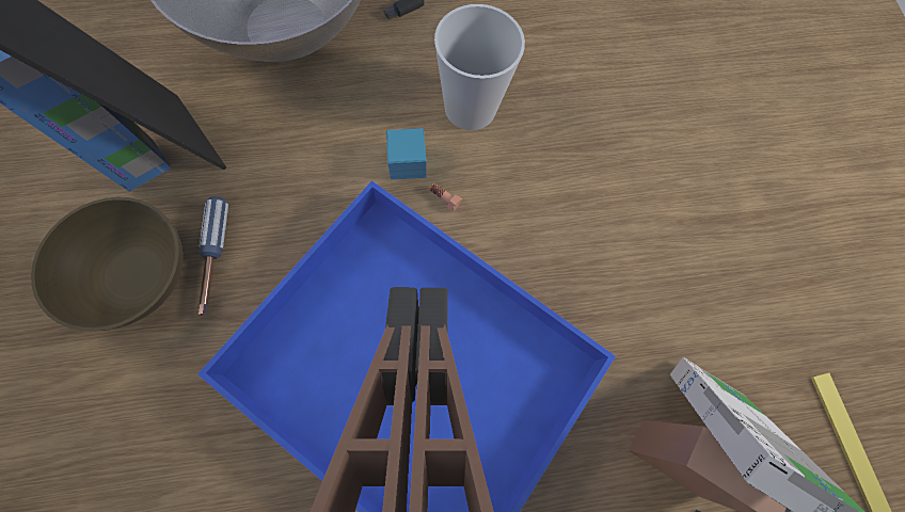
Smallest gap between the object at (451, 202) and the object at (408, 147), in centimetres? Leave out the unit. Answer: 1.3
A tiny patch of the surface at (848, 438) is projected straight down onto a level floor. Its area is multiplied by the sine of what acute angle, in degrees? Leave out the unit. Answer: 90
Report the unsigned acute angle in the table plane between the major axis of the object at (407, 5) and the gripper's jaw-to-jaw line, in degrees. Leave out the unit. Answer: 32
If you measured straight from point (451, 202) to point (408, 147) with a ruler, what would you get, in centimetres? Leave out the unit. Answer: 7.2
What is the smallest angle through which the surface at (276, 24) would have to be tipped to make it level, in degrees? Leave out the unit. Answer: 0
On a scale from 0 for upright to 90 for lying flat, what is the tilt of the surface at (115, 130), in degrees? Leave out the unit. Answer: 0
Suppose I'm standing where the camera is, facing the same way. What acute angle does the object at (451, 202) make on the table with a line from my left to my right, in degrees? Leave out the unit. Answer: 37
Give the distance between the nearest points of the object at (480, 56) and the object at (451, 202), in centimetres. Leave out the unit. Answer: 7.8
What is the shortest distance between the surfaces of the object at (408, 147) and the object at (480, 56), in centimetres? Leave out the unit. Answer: 4.0
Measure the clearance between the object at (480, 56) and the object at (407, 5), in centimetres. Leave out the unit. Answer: 12.0
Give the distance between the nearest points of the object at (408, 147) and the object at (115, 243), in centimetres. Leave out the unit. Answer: 20.9
